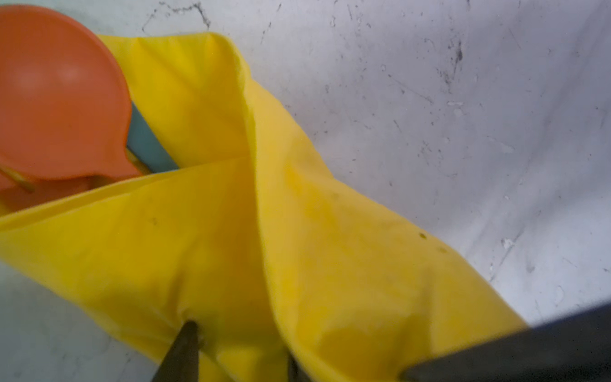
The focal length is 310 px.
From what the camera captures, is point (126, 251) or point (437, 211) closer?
point (126, 251)

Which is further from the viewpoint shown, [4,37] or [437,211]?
[437,211]

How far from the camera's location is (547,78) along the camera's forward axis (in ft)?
0.70

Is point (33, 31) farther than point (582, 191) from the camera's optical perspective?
No

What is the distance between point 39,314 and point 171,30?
96 millimetres

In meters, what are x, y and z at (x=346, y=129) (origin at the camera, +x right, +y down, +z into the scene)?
(0.016, -0.025, 0.136)

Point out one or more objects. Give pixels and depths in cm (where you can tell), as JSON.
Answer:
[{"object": "yellow paper napkin", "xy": [195, 229]}, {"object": "orange spoon", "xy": [34, 91], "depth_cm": 6.6}]

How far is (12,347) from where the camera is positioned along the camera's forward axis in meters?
0.07

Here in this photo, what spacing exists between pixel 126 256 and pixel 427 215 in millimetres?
126

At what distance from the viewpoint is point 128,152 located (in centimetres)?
8.7

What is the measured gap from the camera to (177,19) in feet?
0.34

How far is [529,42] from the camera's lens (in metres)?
0.21

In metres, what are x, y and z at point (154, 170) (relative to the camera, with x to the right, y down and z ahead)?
(-0.048, -0.006, 0.091)

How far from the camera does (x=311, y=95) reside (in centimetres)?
13.0

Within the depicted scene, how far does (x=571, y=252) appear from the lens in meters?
0.20

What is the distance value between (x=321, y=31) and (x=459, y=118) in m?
0.08

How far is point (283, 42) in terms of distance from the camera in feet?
0.41

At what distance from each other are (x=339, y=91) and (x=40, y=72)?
10.9 cm
